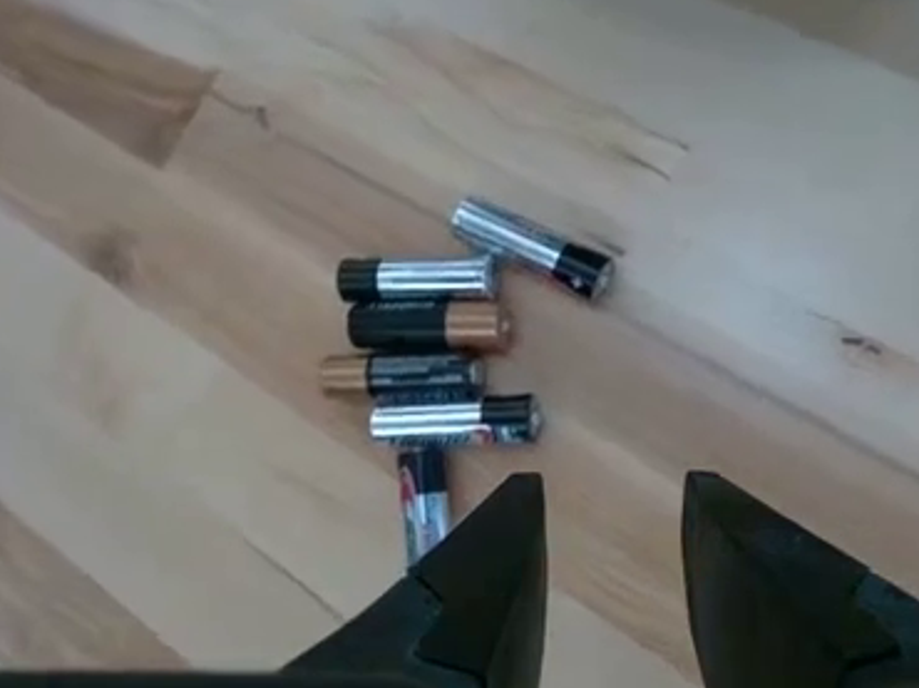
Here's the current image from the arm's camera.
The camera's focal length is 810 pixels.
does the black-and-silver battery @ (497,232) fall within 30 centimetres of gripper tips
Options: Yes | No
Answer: Yes
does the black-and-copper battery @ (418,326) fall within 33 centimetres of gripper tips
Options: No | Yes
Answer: Yes
